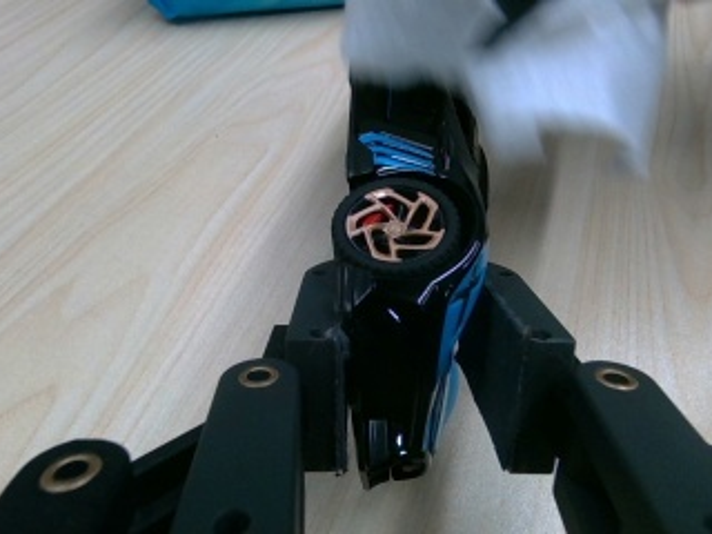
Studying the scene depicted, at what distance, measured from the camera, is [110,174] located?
0.19 m

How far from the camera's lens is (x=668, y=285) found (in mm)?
148

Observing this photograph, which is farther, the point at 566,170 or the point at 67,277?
the point at 566,170

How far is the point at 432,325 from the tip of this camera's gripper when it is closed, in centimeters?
4.5

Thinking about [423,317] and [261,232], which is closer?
[423,317]

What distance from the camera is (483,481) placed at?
0.380 ft

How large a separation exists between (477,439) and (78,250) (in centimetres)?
14.2

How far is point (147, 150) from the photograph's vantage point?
19.7 centimetres

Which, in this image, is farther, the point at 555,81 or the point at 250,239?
the point at 250,239

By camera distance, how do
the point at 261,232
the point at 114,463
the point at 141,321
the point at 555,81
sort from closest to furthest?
the point at 114,463, the point at 555,81, the point at 141,321, the point at 261,232

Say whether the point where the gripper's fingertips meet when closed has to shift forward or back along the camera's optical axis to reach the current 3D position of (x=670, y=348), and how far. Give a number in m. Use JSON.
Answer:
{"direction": "forward", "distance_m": 0.023}

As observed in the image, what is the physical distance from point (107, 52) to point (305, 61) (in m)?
0.10

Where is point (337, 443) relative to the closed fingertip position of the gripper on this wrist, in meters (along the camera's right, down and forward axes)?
(-0.015, 0.021, -0.038)

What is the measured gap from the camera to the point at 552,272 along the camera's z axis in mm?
153

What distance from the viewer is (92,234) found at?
0.17 metres

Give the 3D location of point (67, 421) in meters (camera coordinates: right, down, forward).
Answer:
(-0.077, 0.041, 0.129)

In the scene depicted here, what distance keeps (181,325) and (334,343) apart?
0.302 feet

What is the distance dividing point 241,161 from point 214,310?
6.9 centimetres

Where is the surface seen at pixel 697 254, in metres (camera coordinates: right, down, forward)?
(0.112, -0.004, 0.155)

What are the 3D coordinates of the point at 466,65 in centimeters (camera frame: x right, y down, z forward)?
(2.0, -3.7, 8.8)

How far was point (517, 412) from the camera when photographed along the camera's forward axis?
74mm

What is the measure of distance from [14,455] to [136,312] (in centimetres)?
4.7

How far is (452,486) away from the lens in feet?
0.38

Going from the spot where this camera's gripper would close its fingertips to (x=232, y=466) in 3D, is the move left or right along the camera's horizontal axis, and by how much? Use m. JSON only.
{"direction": "left", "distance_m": 0.026}

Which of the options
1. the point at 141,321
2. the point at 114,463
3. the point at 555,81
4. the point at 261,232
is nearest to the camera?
the point at 114,463

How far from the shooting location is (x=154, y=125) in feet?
0.68

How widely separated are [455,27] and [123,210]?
0.456ft
